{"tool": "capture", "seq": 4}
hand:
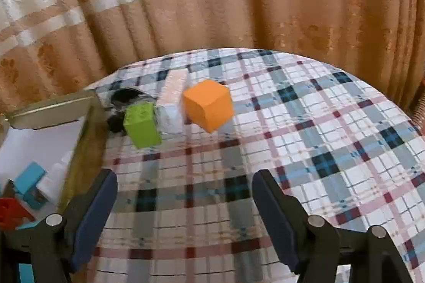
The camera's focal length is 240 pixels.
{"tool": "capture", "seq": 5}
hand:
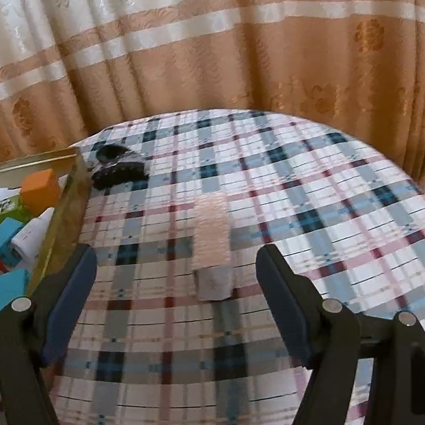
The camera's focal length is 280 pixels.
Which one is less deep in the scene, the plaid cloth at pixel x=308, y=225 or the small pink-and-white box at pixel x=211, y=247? small pink-and-white box
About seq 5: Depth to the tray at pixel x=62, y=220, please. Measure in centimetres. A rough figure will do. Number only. 25
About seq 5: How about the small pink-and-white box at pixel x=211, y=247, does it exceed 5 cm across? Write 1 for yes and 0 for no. 0
